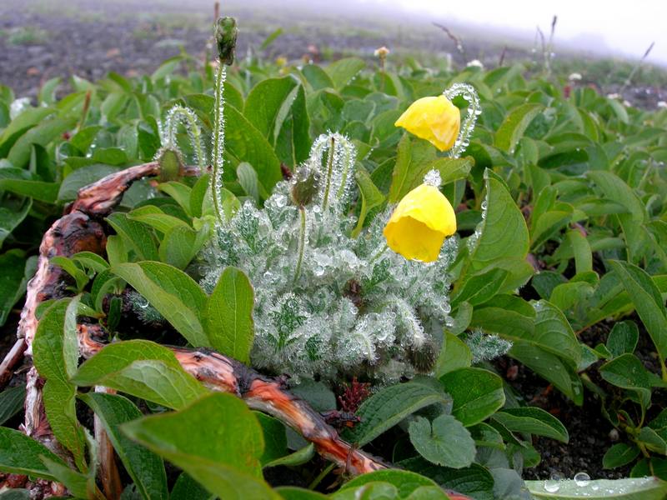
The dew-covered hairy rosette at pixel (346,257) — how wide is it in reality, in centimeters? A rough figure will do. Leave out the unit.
10
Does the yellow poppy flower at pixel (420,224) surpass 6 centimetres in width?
no
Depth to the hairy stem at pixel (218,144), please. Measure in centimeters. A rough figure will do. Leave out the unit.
33
